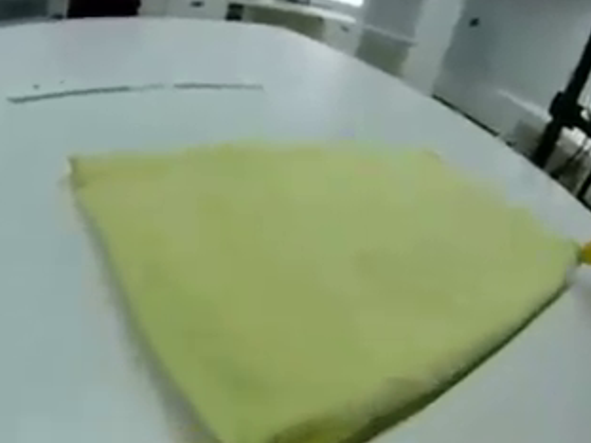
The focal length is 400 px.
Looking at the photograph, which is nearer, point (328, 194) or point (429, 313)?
point (429, 313)

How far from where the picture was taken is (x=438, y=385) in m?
0.162

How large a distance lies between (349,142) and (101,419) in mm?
335

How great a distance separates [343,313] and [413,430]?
0.200 feet

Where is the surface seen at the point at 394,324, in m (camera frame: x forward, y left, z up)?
(0.181, -0.047, -0.047)

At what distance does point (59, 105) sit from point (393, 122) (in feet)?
1.295

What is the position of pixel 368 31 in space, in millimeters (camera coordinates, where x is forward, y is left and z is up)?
(3265, -675, 1707)

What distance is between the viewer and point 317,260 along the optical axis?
0.207m

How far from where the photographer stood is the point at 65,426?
0.105m

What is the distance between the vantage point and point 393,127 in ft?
1.608

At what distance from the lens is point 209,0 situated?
2.327 metres

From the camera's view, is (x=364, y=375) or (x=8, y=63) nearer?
(x=364, y=375)

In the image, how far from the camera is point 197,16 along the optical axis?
2334 mm

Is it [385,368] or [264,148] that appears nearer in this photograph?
[385,368]

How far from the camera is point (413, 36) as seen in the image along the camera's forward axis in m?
4.086

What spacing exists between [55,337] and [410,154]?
371 mm

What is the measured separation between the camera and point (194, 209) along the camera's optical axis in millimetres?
217

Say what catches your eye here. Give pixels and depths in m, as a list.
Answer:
- yellow-green garment (319, 273): 0.197 m
